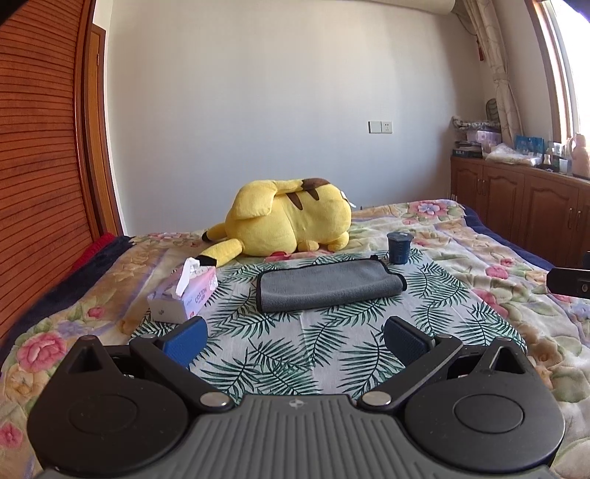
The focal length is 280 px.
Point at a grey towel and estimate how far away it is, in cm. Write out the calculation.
Position in the image: (328, 285)
Endpoints: (255, 295), (402, 275)
Size in the image = √((402 - 255)² + (295 - 275)²) = 148 px
Real size ≈ 28.9 cm
Depth = focal length · real size / size in the image = 280 · 28.9 / 148 = 54.7 cm
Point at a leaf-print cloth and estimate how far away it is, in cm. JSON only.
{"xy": [295, 342], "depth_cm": 40.7}
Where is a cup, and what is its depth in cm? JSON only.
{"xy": [398, 248], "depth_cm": 62.7}
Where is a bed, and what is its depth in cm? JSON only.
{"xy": [479, 258], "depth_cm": 66.8}
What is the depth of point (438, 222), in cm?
96.3
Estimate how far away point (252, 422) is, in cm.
5.2
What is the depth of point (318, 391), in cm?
30.6
